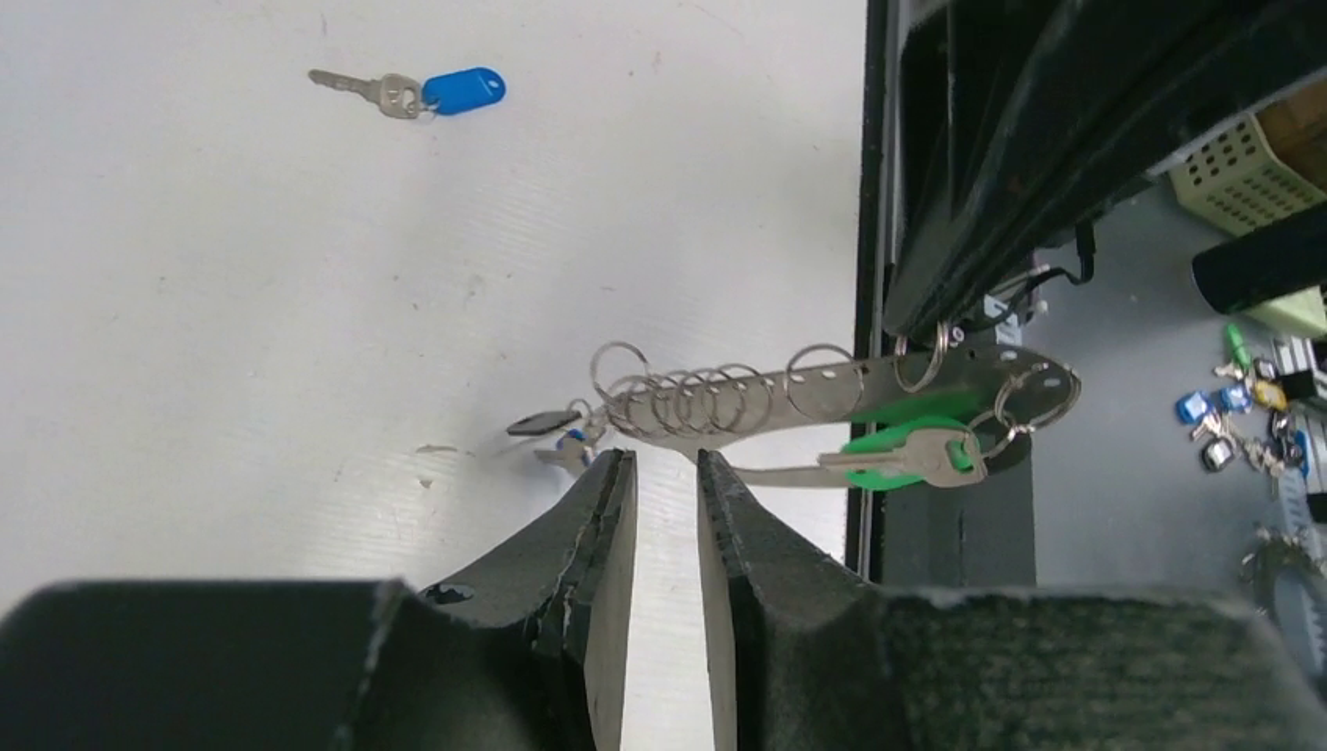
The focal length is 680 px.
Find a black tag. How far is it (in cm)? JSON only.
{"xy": [540, 423], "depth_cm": 33.2}
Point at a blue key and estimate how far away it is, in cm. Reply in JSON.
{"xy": [467, 89], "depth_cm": 37.1}
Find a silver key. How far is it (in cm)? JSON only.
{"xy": [393, 89], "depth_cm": 35.6}
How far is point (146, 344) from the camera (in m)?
0.275
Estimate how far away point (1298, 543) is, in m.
0.601
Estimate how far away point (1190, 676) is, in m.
0.031
